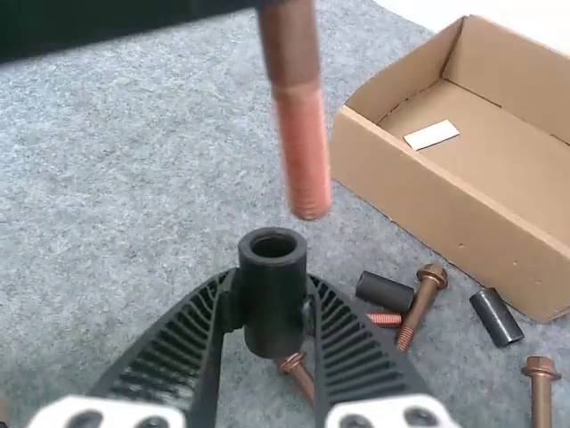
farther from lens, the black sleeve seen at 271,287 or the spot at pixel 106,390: The black sleeve seen at 271,287
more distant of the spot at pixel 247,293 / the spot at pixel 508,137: The spot at pixel 508,137
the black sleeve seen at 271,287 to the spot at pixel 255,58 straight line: 34 cm
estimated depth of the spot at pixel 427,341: 26 cm
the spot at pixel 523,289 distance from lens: 26 cm
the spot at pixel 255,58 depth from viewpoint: 41 cm
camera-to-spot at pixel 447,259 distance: 29 cm
